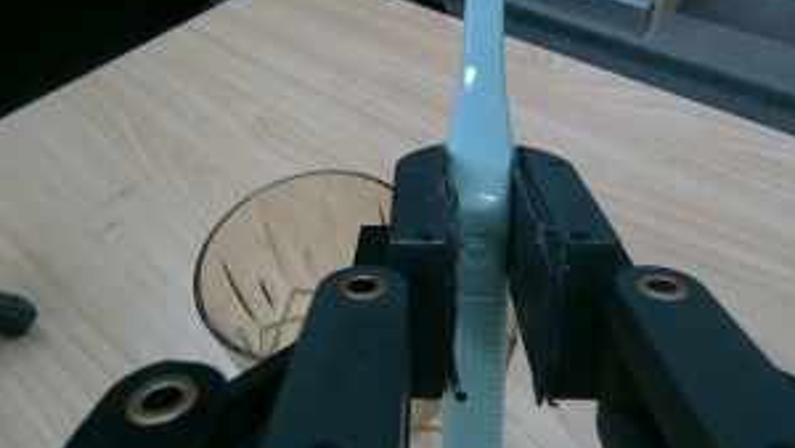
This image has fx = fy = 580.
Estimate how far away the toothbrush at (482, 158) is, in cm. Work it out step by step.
Actual size ≈ 1.0 cm
Endpoints: (451, 158), (509, 159)
Size in the image = sqrt((509 - 451)^2 + (159 - 158)^2) = 58 px
Depth = focal length * actual size / size in the image = 580 * 1.0 / 58 = 10.0 cm
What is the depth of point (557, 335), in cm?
7.8
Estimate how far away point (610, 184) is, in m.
0.34
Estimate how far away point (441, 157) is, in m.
0.10
